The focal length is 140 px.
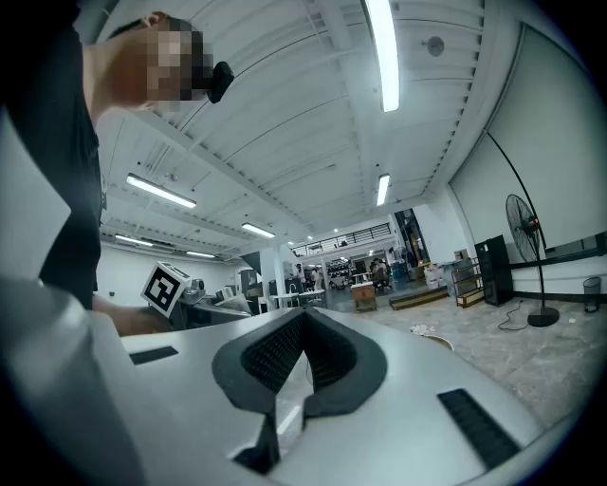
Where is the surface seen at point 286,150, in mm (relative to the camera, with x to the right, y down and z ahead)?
(-241, -1248, 1853)

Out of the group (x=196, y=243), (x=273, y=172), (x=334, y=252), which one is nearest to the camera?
(x=273, y=172)

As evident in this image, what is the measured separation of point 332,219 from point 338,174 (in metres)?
2.227

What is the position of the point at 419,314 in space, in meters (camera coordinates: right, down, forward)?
(2.343, 1.554, 2.222)

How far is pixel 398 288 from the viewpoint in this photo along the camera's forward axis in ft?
13.932

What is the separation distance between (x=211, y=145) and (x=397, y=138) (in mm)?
2717

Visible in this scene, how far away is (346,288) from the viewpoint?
6223 mm

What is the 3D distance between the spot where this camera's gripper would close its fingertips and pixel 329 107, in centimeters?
198.3

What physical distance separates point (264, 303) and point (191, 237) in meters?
3.350

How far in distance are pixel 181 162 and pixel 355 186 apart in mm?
3232

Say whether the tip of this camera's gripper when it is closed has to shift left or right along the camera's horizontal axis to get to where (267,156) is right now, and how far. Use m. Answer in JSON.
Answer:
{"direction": "left", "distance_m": 0.516}

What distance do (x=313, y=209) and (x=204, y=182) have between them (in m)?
2.591

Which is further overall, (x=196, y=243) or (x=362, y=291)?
(x=196, y=243)

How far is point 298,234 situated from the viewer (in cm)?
506.7

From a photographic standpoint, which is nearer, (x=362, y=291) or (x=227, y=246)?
(x=362, y=291)

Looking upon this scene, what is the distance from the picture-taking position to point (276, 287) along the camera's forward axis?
5144mm

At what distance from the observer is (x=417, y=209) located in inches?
170.67

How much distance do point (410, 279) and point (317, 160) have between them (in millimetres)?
6039

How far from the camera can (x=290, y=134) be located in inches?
63.23

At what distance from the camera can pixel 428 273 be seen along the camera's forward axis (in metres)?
3.216

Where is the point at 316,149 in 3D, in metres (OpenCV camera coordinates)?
(0.183, -1.298, 1.905)

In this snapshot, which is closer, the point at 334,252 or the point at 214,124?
the point at 214,124

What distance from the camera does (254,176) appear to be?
7.339ft

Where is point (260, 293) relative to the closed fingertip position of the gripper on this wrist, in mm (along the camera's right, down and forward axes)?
(-1707, 2151, 5195)

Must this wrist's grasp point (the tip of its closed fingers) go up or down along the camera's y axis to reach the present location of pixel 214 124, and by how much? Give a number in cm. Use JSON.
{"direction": "up", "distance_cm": 137.0}

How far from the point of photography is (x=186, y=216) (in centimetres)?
286.3

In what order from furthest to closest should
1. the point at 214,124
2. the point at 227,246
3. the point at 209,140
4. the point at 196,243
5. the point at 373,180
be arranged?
the point at 227,246 > the point at 196,243 > the point at 373,180 > the point at 209,140 > the point at 214,124
